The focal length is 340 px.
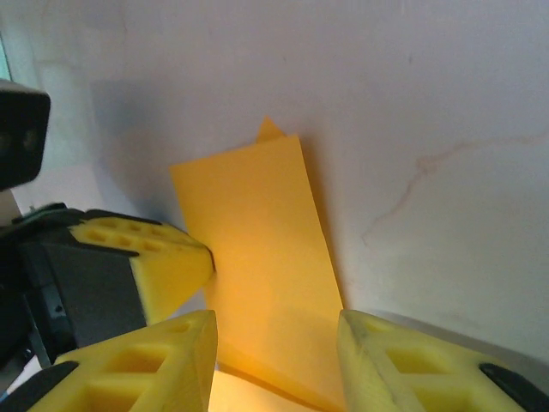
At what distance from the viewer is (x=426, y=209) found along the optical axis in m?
0.08

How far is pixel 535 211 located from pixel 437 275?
0.088ft

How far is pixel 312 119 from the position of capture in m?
0.10

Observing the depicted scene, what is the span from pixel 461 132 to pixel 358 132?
0.083ft

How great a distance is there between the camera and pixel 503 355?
0.257 feet

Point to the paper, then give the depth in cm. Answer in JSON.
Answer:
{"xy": [258, 233], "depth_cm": 13.3}

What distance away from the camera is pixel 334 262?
0.11 metres

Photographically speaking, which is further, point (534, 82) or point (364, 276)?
point (364, 276)

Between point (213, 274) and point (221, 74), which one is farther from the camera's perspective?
point (213, 274)

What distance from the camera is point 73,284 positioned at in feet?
0.45

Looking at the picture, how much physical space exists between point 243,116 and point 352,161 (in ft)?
0.16

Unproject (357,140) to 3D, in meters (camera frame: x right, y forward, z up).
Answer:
(0.023, 0.091, 0.018)

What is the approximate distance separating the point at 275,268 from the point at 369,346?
0.211 ft

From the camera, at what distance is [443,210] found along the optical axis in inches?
3.12

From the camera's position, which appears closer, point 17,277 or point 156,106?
point 17,277

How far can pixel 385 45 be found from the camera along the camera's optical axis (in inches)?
3.08

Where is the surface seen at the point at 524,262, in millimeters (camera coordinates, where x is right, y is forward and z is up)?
(53, 70, -12)

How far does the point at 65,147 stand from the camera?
1.066 ft
